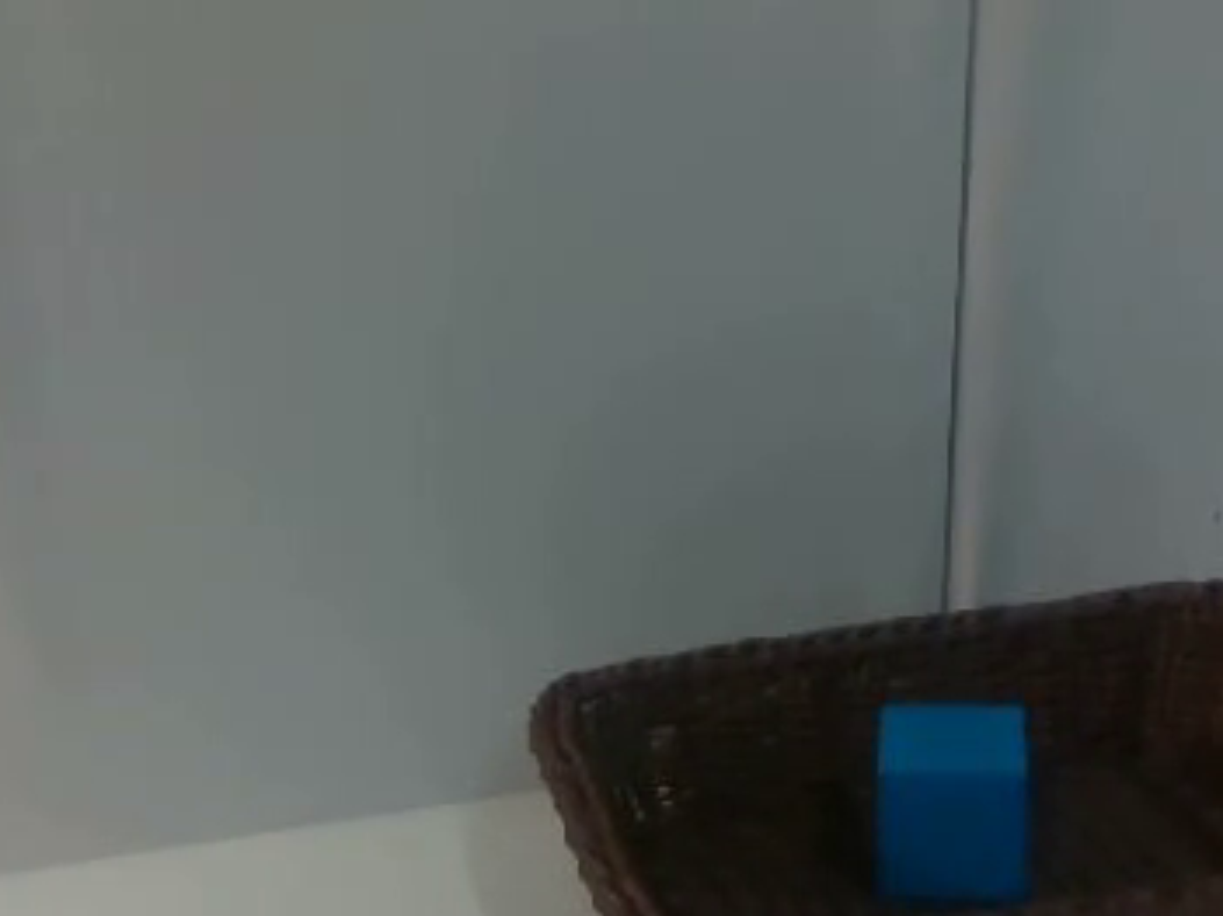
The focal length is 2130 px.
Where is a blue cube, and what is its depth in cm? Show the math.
Pixel: (952, 799)
Opposite edges: (876, 806), (1029, 806)
Apparent size = 1029 - 876 = 153 px
Actual size ~ 5.0 cm
Depth = focal length * actual size / apparent size = 2130 * 5.0 / 153 = 69.6 cm
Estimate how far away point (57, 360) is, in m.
0.71
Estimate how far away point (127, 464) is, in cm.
73.1
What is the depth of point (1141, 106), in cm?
74.7
